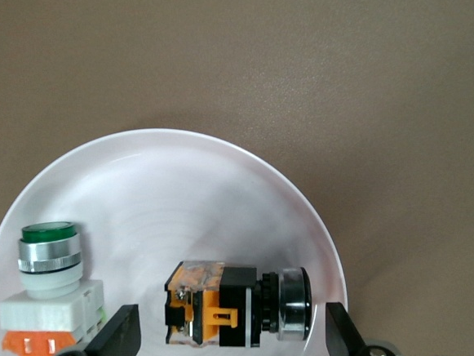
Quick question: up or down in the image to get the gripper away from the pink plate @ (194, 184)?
down
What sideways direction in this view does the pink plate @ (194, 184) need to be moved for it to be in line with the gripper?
right
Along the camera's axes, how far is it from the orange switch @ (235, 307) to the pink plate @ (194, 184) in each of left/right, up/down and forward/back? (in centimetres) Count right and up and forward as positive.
(-2.3, +5.7, +2.3)
